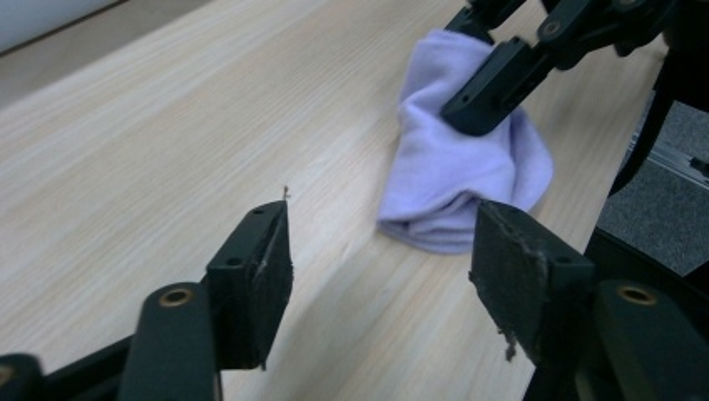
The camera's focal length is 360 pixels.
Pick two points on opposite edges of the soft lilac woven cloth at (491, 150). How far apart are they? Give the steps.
True size ≈ 6.8 cm
Endpoints: (402, 134), (551, 162)
Size in the image = √((551 - 402)² + (162 - 134)²) = 152 px
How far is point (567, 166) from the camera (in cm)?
18.2
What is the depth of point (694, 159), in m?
1.203
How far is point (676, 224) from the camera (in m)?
1.052
